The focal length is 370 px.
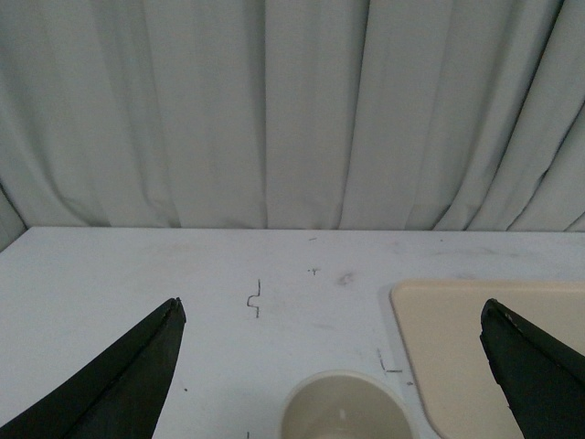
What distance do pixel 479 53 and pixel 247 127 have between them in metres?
0.311

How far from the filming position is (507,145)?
0.522 metres

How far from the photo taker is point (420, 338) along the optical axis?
418mm

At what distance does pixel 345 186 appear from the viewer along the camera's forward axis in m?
0.560

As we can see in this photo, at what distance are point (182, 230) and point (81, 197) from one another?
0.540ft

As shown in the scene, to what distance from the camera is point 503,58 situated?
0.448m

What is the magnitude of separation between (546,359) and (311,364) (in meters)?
0.334

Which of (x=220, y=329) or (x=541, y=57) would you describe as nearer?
(x=220, y=329)

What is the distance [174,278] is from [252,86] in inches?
11.08

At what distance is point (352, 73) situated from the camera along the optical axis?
18.16 inches

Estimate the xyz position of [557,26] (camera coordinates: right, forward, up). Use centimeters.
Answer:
(31.4, 42.9, 23.5)

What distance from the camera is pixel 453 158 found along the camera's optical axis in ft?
1.770

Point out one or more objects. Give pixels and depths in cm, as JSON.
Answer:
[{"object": "mug", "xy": [343, 412], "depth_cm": 29.8}]

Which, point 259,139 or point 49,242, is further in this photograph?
point 49,242

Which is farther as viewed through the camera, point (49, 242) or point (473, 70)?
point (49, 242)

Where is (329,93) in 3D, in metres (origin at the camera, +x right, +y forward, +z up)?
(0.048, 0.470, 0.169)

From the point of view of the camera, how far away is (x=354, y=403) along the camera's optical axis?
288mm

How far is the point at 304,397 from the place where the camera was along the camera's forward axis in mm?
271
